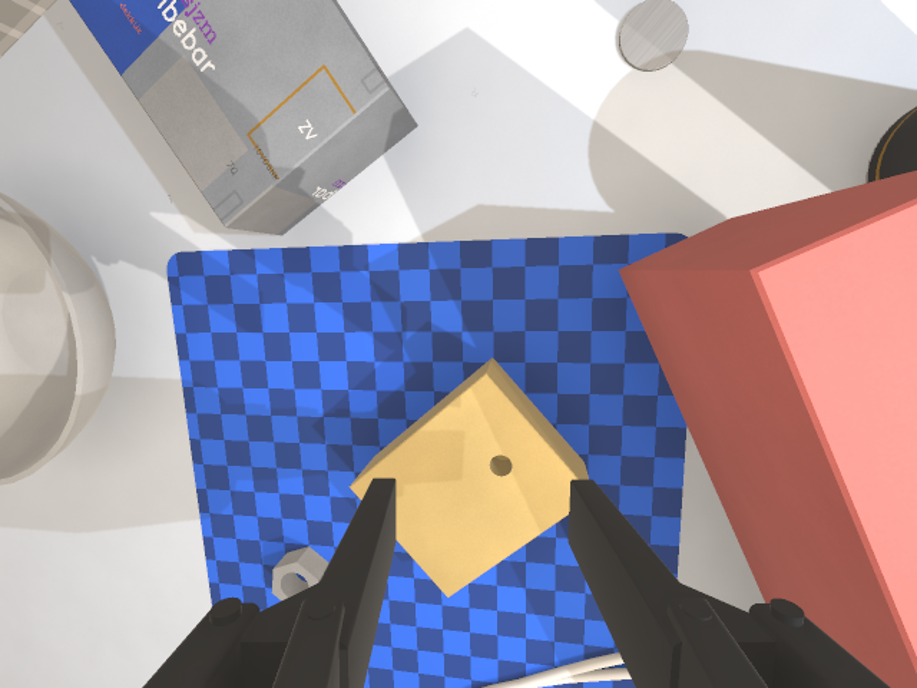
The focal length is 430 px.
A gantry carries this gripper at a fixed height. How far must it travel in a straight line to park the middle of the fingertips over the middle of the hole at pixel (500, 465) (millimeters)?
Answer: 11 mm
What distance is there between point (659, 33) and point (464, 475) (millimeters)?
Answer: 195 mm
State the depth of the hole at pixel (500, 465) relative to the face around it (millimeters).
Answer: 16 mm
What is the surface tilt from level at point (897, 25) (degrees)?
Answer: 0 deg
